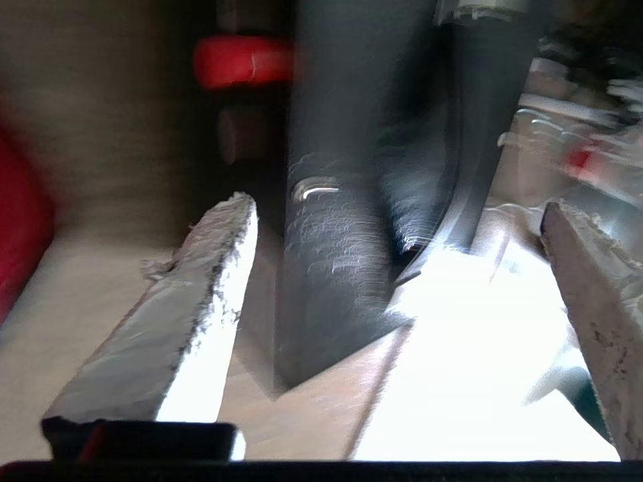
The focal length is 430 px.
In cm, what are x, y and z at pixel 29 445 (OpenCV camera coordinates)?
(-19.8, 14.0, 31.5)

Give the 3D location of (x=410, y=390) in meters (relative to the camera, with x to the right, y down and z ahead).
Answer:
(0.133, 0.223, 0.632)

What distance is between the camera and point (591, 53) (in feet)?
1.45

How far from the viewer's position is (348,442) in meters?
0.61

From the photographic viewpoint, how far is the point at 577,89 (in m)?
0.46

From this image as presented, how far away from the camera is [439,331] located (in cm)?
58.0

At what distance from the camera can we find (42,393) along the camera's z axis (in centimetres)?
30.2

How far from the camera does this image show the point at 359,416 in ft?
1.94

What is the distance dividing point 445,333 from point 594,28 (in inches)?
16.14

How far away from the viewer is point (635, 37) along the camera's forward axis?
0.46m

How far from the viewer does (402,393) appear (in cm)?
62.4

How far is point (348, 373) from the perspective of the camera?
0.52 metres

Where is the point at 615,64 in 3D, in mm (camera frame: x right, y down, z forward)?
(339, -204, 466)
